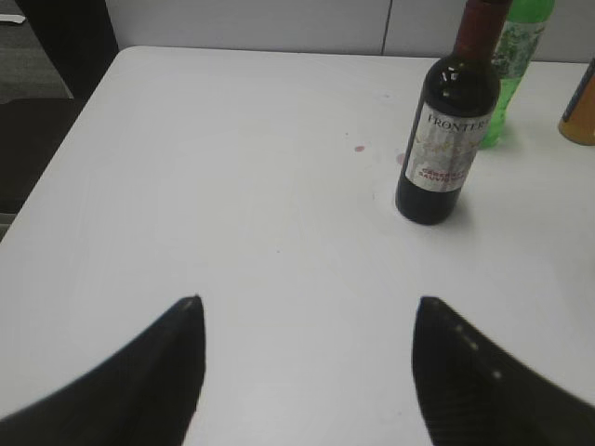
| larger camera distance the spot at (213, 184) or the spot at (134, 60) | the spot at (134, 60) |
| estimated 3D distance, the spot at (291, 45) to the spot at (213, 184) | 12.2 inches |
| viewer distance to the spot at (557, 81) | 25.7 inches |
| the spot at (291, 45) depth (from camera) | 27.3 inches |
